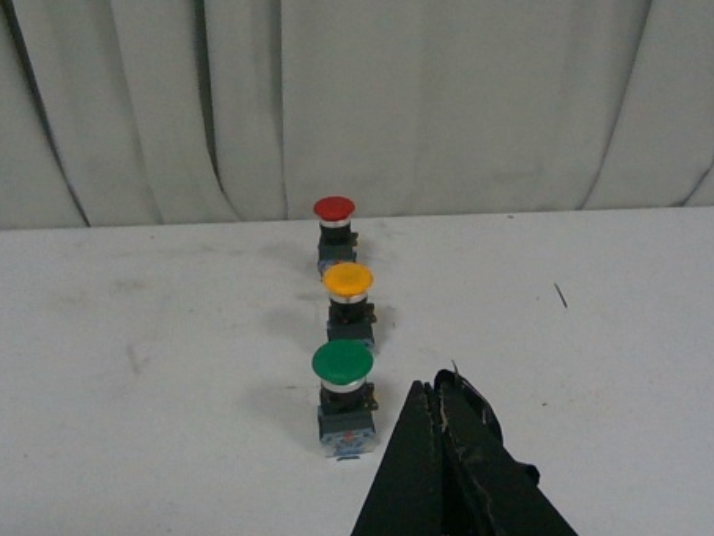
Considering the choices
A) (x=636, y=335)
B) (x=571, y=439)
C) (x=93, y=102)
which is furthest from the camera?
(x=93, y=102)

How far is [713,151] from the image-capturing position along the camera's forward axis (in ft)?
2.142

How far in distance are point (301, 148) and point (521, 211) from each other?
25.7 cm

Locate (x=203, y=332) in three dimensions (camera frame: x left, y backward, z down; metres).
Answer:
(0.134, -0.547, 0.056)

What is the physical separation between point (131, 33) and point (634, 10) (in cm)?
46.6

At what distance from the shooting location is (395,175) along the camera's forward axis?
2.196 ft

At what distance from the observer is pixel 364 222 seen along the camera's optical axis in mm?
699

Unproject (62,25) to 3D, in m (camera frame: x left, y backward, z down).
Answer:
(0.274, -0.571, -0.225)

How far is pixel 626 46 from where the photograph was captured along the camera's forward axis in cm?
59.2

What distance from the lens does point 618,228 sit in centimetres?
67.1

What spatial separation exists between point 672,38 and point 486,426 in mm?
608

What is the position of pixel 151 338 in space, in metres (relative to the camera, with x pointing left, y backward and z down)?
(0.177, -0.541, 0.061)

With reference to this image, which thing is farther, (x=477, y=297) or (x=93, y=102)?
(x=93, y=102)

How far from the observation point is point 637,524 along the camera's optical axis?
37.9 centimetres

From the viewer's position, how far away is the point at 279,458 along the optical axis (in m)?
0.428

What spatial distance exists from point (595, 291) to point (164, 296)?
0.403 m

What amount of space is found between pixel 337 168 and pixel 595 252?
27.8 cm

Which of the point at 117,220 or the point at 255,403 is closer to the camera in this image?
the point at 255,403

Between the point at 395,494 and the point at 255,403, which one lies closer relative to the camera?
the point at 395,494

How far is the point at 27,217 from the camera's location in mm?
702

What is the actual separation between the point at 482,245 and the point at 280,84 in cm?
26.0

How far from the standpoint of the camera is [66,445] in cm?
44.3

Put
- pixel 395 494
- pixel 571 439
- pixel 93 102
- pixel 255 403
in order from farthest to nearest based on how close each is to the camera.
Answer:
pixel 93 102
pixel 255 403
pixel 571 439
pixel 395 494
